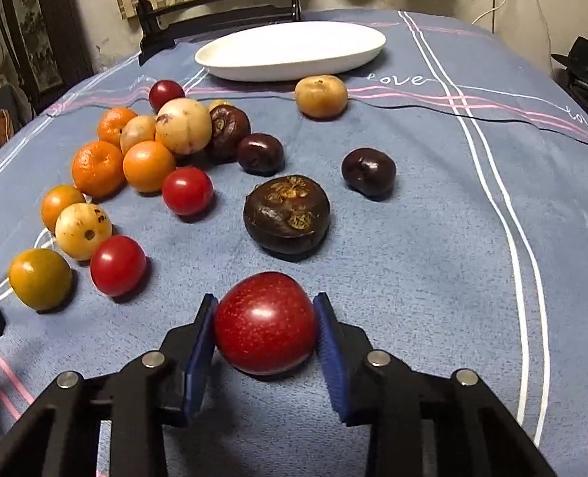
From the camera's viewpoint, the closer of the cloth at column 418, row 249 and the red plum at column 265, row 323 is the red plum.
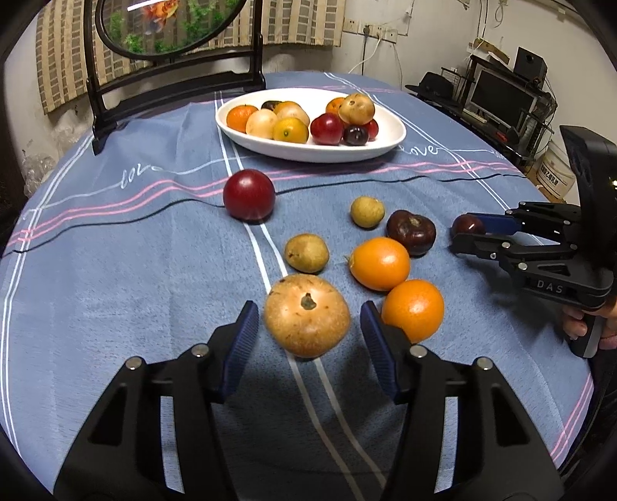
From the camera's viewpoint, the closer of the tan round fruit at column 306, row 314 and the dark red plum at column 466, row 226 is the tan round fruit.
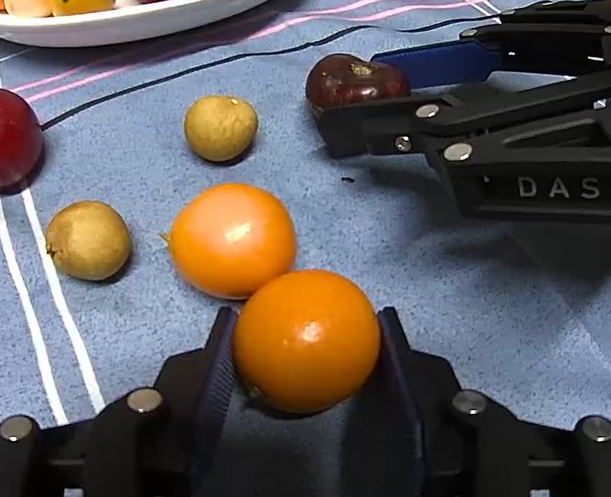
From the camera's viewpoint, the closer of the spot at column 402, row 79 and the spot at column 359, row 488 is the spot at column 359, row 488.
